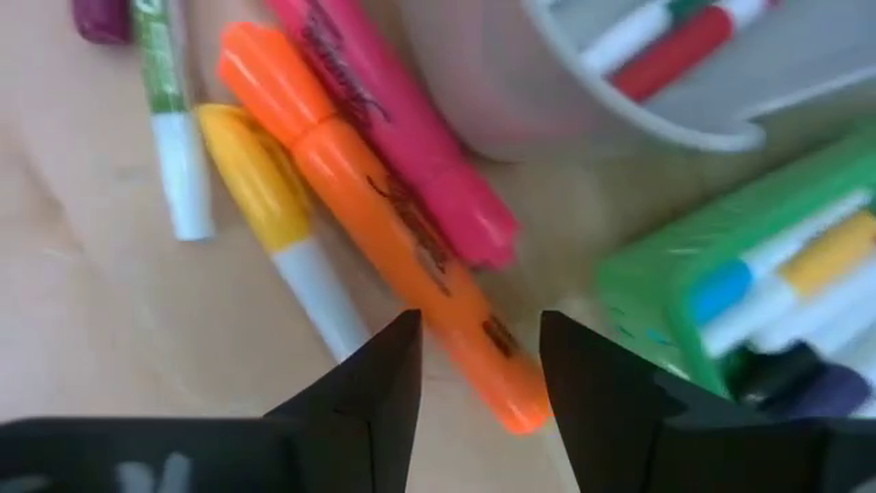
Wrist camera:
A horizontal line sweeps up the photo from the bottom edge. Which of the orange highlighter at pixel x=397, y=218 or the pink highlighter at pixel x=397, y=130 does it touch first? Answer: the orange highlighter
Treating the picture as a map oriented with south at the top, which is further south: the pink highlighter at pixel x=397, y=130 or the orange highlighter at pixel x=397, y=218? Answer: the pink highlighter
